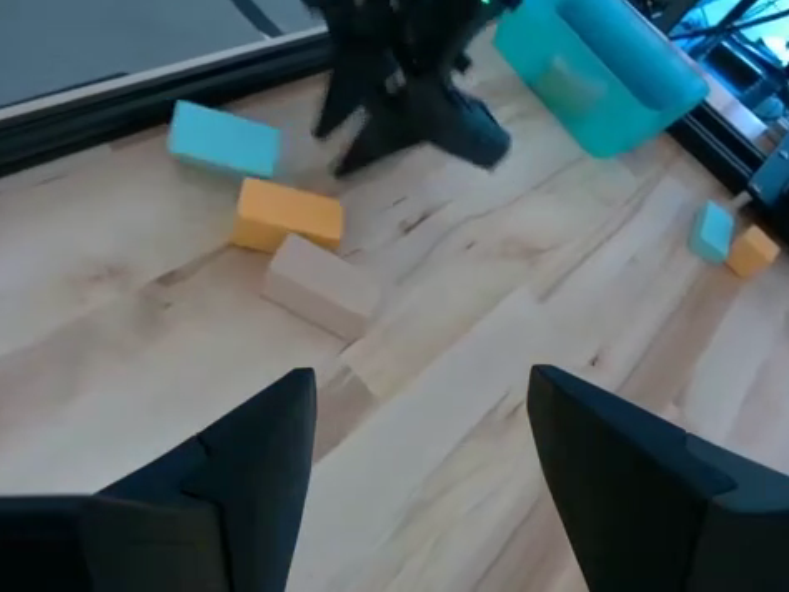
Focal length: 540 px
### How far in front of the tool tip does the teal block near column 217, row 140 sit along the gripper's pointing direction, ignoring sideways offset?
9.2 inches.

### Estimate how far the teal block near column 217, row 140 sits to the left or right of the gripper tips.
Left: 4.0 inches.

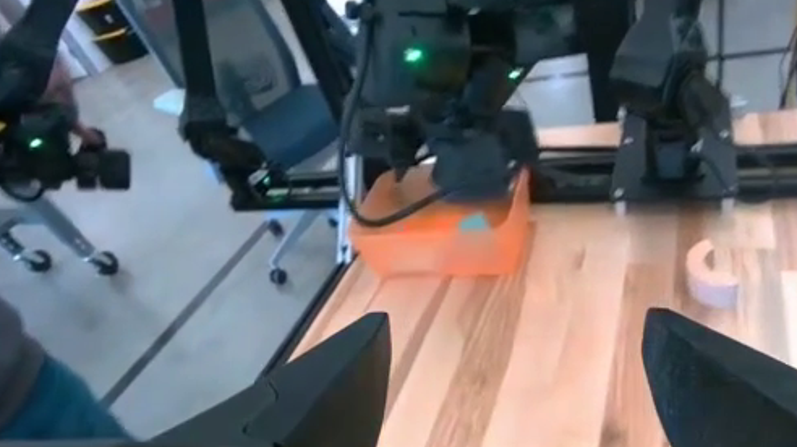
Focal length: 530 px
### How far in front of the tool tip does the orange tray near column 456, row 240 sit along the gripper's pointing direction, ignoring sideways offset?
15.9 inches.

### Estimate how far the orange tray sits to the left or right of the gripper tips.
Left: 0.9 inches.

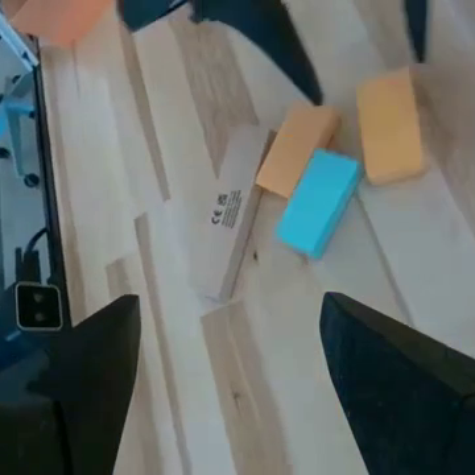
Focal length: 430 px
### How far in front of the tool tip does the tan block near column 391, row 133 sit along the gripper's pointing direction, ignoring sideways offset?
5.8 inches.

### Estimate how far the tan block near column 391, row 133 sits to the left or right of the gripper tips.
Right: 4.0 inches.

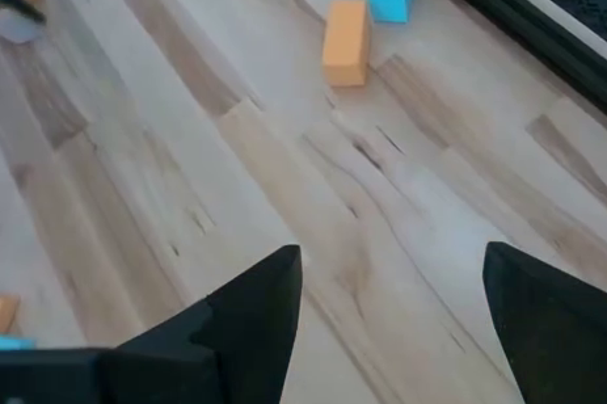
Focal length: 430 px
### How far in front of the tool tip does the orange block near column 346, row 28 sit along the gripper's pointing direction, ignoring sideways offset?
10.1 inches.

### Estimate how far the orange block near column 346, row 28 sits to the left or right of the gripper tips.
Left: 0.6 inches.

